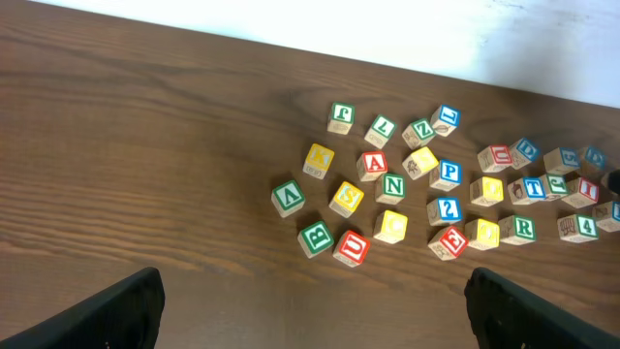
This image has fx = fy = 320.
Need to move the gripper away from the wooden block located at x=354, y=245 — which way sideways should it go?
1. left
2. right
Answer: 1
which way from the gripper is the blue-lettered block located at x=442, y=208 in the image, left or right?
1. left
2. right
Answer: 2
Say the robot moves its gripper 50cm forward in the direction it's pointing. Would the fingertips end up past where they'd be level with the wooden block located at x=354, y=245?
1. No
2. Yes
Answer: 2
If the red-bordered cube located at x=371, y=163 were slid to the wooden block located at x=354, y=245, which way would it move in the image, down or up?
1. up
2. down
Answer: 2
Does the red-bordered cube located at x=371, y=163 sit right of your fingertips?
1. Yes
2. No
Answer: 1
